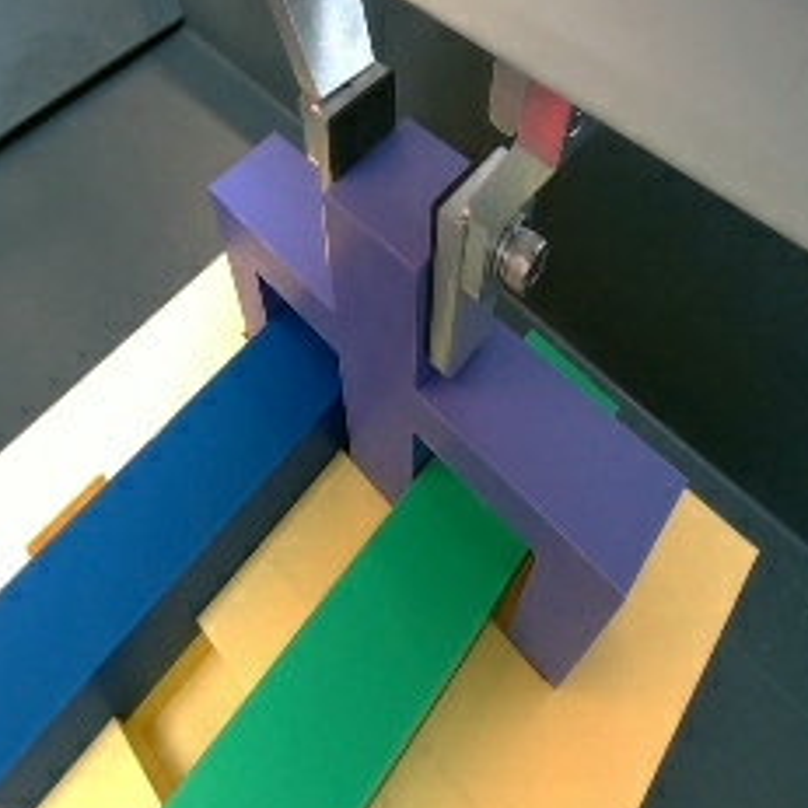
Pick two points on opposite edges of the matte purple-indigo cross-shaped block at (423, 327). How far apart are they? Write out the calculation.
Physical size ≈ 15.7 cm
Edge pixels: (269, 137), (631, 583)
Apparent size = √((631 − 269)² + (583 − 137)²) = 574 px
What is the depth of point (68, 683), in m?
0.15
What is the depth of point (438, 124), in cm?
29.5
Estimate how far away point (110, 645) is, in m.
0.16
